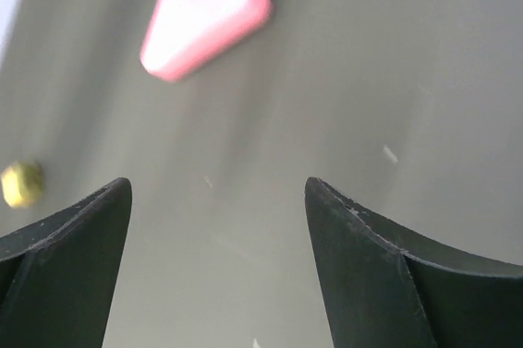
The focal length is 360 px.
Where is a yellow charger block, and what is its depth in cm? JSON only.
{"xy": [22, 181], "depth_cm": 44.5}
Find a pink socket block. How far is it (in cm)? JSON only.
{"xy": [212, 3], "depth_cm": 30.3}
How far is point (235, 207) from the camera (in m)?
0.315
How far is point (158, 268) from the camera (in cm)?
35.0
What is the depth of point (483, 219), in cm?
22.4
